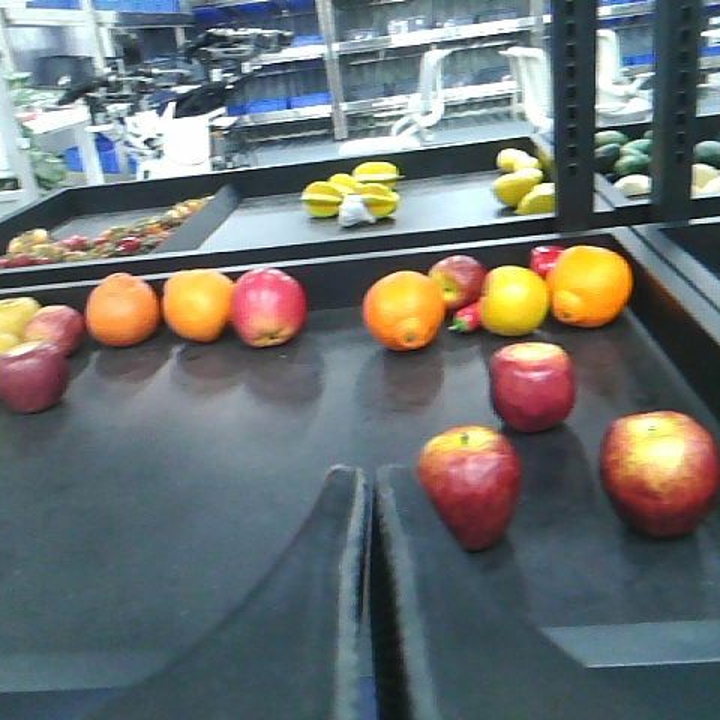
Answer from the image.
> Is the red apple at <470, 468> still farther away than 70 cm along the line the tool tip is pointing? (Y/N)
N.
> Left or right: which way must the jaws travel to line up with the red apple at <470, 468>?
right
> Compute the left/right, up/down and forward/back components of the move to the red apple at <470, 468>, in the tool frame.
6.5 cm to the right, 18.7 cm down, 32.5 cm forward.
